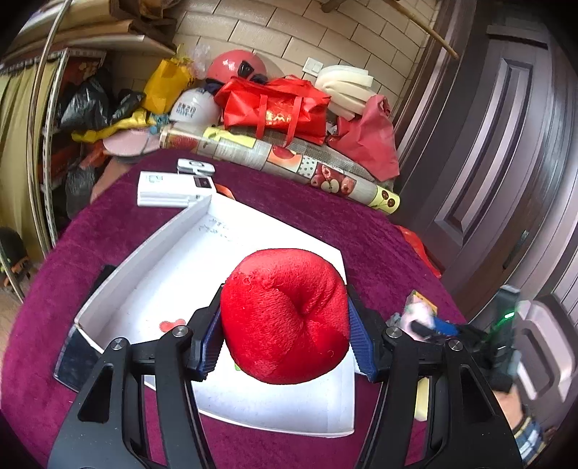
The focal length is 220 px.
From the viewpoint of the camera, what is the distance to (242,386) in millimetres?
173

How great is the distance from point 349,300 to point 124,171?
90.3 cm

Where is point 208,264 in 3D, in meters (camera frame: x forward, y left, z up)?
(0.287, 0.103, -0.038)

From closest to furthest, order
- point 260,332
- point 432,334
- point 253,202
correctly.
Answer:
point 260,332 < point 432,334 < point 253,202

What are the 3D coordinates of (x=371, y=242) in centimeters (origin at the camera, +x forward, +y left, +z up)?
(57.3, -23.2, -1.8)

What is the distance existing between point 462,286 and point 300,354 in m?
0.794

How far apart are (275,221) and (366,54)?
3.726ft

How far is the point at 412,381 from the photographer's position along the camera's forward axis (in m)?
0.049

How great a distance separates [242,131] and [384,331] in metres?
0.751

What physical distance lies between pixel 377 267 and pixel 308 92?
656mm

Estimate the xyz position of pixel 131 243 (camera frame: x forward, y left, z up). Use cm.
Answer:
(25.5, 21.3, -1.0)

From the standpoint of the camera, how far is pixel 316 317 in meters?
0.091

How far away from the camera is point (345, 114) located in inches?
32.80

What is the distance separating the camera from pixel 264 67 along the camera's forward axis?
725 mm

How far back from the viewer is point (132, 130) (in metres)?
0.641

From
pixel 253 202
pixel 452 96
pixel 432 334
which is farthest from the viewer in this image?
pixel 452 96

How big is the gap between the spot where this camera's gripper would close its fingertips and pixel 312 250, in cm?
25.5

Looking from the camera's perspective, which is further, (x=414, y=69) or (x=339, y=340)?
(x=414, y=69)

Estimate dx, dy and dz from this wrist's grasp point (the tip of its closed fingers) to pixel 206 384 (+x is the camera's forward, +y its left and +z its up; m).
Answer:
(0.030, 0.072, -0.100)

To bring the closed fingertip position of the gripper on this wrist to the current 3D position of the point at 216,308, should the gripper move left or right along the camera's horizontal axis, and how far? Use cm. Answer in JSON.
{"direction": "left", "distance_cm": 3.0}

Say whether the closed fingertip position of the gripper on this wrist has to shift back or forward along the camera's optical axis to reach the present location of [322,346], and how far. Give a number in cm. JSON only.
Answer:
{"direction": "back", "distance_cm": 4.6}

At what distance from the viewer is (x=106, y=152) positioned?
1.987 ft

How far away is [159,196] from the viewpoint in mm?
335

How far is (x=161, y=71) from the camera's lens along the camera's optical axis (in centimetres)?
53.9

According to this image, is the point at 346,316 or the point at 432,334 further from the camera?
the point at 432,334

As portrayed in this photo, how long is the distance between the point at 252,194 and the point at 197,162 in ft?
0.574

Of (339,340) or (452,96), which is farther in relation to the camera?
(452,96)
